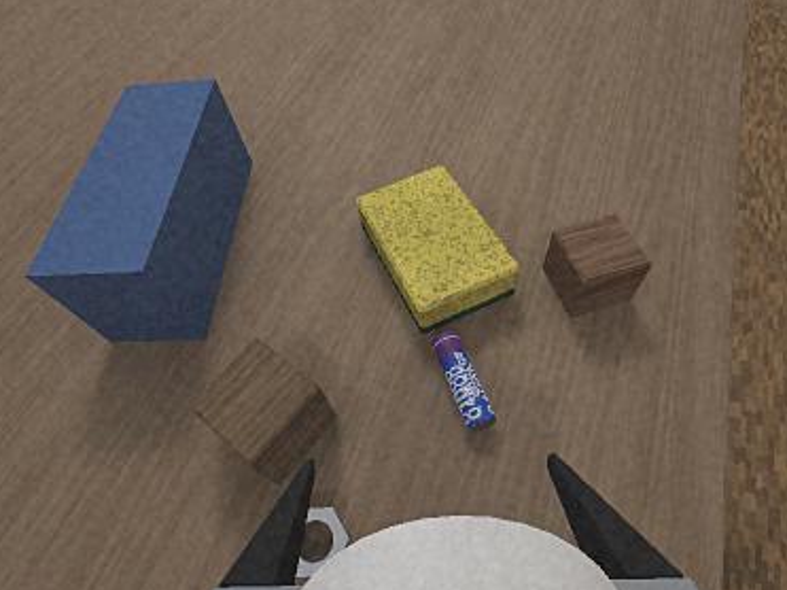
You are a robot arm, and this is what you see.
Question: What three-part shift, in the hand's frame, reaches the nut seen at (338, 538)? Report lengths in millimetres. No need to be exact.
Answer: left: 35 millimeters, down: 58 millimeters, forward: 29 millimeters

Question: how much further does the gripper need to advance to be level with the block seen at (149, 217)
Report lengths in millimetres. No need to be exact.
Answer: 106 millimeters

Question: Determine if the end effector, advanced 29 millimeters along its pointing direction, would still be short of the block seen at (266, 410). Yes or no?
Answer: yes

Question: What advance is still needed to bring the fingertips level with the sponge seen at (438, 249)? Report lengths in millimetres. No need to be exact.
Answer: 125 millimeters

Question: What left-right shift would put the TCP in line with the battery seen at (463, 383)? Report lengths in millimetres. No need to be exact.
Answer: right: 22 millimeters

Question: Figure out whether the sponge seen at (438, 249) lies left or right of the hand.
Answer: right

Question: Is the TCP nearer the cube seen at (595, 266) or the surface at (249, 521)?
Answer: the surface at (249, 521)

